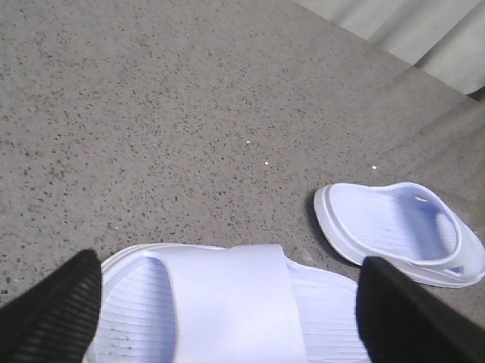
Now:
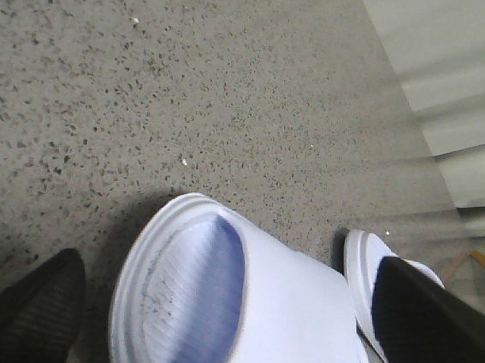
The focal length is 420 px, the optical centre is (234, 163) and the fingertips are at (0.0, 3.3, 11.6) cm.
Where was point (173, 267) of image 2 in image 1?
[118, 314]
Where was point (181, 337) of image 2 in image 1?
[149, 360]
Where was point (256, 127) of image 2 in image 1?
[178, 161]
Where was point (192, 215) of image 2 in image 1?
[118, 270]
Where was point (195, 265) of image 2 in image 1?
[144, 301]
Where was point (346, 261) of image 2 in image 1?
[319, 220]
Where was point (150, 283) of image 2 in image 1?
[97, 336]
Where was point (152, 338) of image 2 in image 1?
out of view
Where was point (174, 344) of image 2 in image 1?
out of view
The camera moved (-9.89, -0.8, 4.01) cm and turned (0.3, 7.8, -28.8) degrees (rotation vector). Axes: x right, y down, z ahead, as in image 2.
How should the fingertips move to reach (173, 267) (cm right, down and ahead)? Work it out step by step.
Same point in image 1: (118, 314)
Lens distortion: small
With the camera's turn undone = (118, 314) rotated by (-0.3, -7.8, 28.8) degrees = (-8, 232)
Parallax in x = -8 - 173 = -181 px
Pixels from centre = -8 - 234 = -242 px
Depth = (focal length * move right - pixels from centre * move ahead) / parallax = (420 * (-9.89) - (-242) * 4.01) / (-181) = (-4153.8 - (-970.42)) / (-181) = -3183.38 / (-181) = 17.6 cm
Right of the camera = (x - centre x) * depth / focal length = (173 - 234) * 17.6 / 420 = -2.6 cm
Down from the camera = (y - centre y) * depth / focal length = (267 - 163) * 17.6 / 420 = 4.4 cm
Offset = (right, down, depth) - fingertips = (-2.6, 4.4, 17.6) - (0.0, 3.3, 11.6) = (-2.6, 1.1, 6.0) cm
Is that point where the fingertips would close? no
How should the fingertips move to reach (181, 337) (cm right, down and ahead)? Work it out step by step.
Same point in image 1: (149, 360)
Lens distortion: small
With the camera's turn undone = (149, 360) rotated by (-0.3, -7.8, 28.8) degrees = (-2, 290)
Parallax in x = -2 - 181 = -183 px
Pixels from centre = -2 - 234 = -236 px
Depth = (focal length * move right - pixels from centre * move ahead) / parallax = (420 * (-9.89) - (-236) * 4.01) / (-183) = (-4153.8 - (-946.36)) / (-183) = -3207.44 / (-183) = 17.5 cm
Right of the camera = (x - centre x) * depth / focal length = (181 - 234) * 17.5 / 420 = -2.2 cm
Down from the camera = (y - centre y) * depth / focal length = (337 - 163) * 17.5 / 420 = 7.2 cm
Offset = (right, down, depth) - fingertips = (-2.2, 7.2, 17.5) - (0.0, 3.3, 11.6) = (-2.2, 3.9, 5.9) cm
Is that point where the fingertips would close? no
